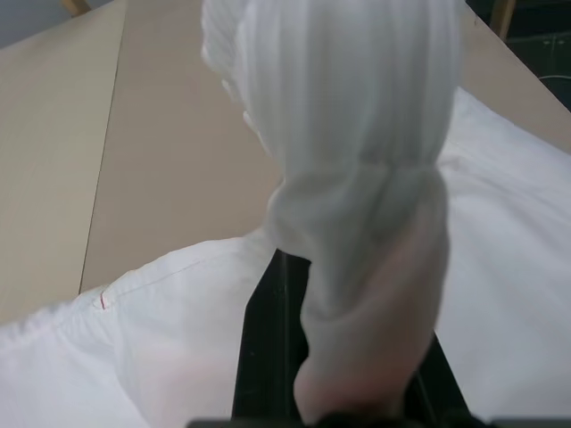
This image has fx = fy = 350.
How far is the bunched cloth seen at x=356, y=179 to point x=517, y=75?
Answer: 10.1 in
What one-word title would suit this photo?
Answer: Fabric
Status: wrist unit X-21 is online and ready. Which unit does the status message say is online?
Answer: X-21
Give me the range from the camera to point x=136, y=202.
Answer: 11.8 in
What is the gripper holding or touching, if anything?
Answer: White cloth
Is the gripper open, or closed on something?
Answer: Closed on something
